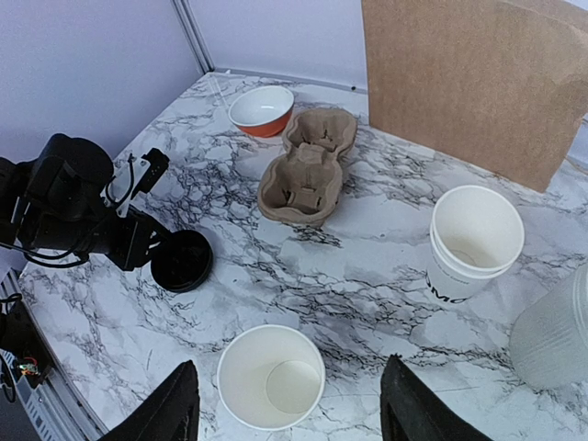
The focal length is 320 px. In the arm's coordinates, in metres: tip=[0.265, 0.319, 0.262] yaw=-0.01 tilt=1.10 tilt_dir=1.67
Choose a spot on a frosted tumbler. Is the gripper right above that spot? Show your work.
Frosted tumbler: at (549, 333)
Going straight down, the gripper lands at: (338, 405)
Error right in the picture ≈ 0.202 m
Error up in the picture ≈ 0.021 m
Picture right, in the arm's axes = (cos(yaw), sin(yaw)) = (cos(-0.01), sin(-0.01)) = (1.000, -0.010)
Picture up, in the arm's axes = (-sin(yaw), cos(yaw)) = (0.010, 1.000)
Move = error right × picture right + error up × picture up = 0.202 × (1.000, -0.010) + 0.021 × (0.010, 1.000) = (0.202, 0.019) m
New position = tip + move = (0.265, 0.319) + (0.202, 0.019) = (0.467, 0.338) m
Length of the move = √(0.202² + 0.019²) = 0.203 m
Lined up (within 0.02 m)? 0.203 ≥ 0.02, so no
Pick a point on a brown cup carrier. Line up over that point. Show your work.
Brown cup carrier: at (300, 184)
Going straight down, the gripper lands at: (338, 405)
Error right in the picture ≈ -0.027 m
Error up in the picture ≈ 0.291 m
Picture right, in the arm's axes = (cos(yaw), sin(yaw)) = (cos(-0.01), sin(-0.01)) = (1.000, -0.010)
Picture up, in the arm's axes = (-sin(yaw), cos(yaw)) = (0.010, 1.000)
Move = error right × picture right + error up × picture up = -0.027 × (1.000, -0.010) + 0.291 × (0.010, 1.000) = (-0.024, 0.291) m
New position = tip + move = (0.265, 0.319) + (-0.024, 0.291) = (0.241, 0.610) m
Length of the move = √((-0.024)² + 0.291²) = 0.292 m
Lined up to begin with (within 0.02 m)? 0.292 ≥ 0.02, so no
